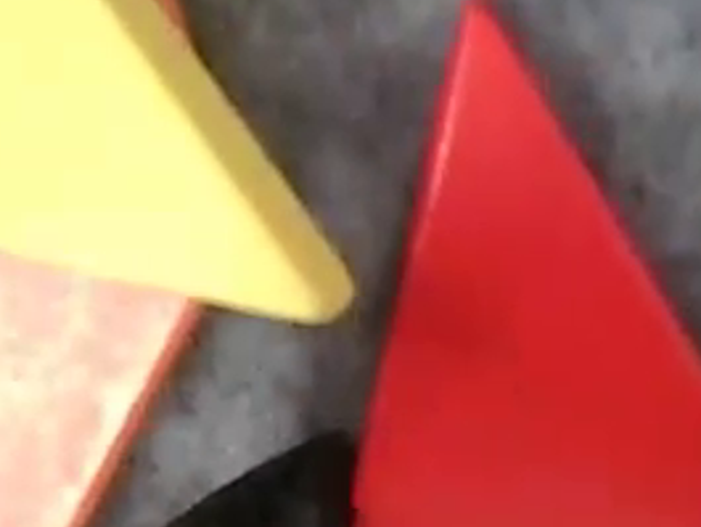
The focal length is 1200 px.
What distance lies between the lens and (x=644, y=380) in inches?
4.08

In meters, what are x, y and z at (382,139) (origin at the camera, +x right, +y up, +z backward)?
(0.003, 0.011, -0.105)

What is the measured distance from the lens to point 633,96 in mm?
101

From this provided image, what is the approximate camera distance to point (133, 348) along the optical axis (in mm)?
101

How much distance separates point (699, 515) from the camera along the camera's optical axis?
108mm

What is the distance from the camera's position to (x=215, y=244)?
8.6 cm

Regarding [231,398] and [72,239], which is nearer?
[72,239]

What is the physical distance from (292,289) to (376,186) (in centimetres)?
2.3

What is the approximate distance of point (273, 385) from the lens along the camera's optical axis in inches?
4.51

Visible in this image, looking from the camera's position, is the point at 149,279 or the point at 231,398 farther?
the point at 231,398

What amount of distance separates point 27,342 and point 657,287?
53 millimetres

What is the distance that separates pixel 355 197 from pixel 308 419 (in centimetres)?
2.3

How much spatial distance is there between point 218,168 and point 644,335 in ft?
0.133

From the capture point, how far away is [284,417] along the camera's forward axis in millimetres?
116

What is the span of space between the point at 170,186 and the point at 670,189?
44 mm

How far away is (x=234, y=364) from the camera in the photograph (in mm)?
114

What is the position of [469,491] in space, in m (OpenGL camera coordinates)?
(0.011, -0.021, -0.109)

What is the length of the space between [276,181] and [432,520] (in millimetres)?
39

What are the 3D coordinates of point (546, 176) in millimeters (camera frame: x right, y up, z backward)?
(16, 7, -97)

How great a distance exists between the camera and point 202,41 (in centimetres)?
10.3
